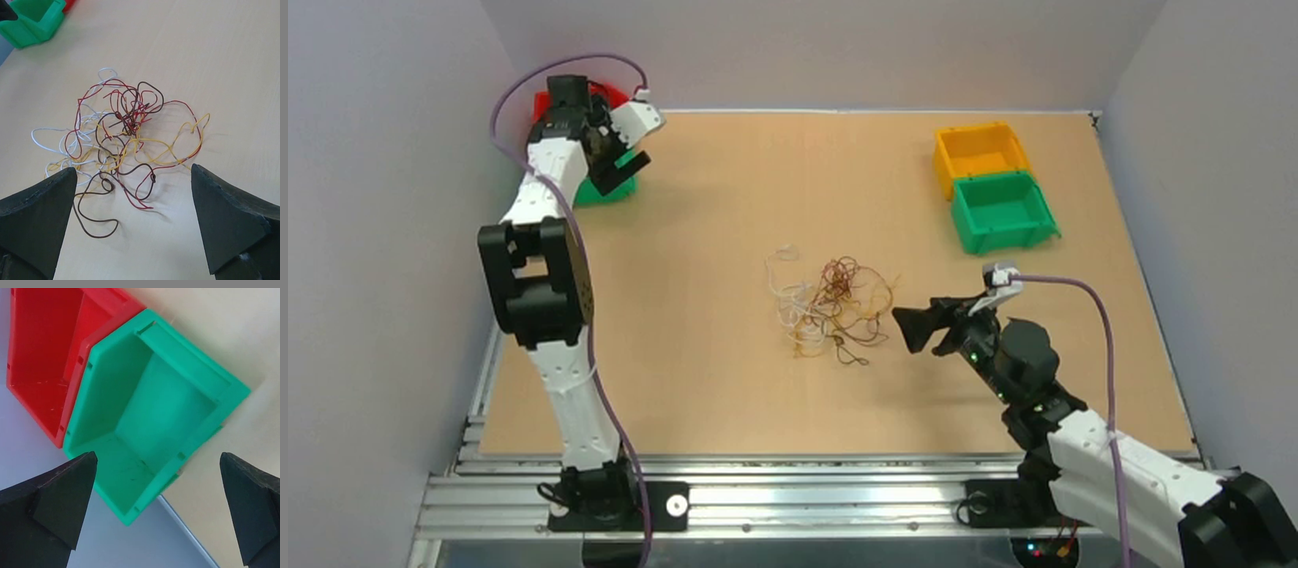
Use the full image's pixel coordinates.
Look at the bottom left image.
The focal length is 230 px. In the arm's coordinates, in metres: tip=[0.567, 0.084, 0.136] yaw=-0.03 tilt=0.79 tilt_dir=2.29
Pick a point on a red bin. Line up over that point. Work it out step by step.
Red bin: at (37, 346)
Going straight down, the gripper lands at: (186, 438)
Gap right in the image ≈ -0.222 m
Gap up in the image ≈ 0.071 m
Image right, in the arm's axes = (cos(yaw), sin(yaw)) = (cos(-0.03), sin(-0.03)) = (1.000, -0.030)
Image up, in the arm's axes = (-sin(yaw), cos(yaw)) = (0.030, 1.000)
Move = gap right × image right + gap up × image up = -0.222 × (1.000, -0.030) + 0.071 × (0.030, 1.000) = (-0.220, 0.078) m
Goal = tip + move = (0.567, 0.084) + (-0.220, 0.078) = (0.347, 0.162) m
Distance to move = √((-0.220)² + 0.078²) = 0.233 m
Lined up to begin with (within 0.02 m)? 0.233 ≥ 0.02, so no
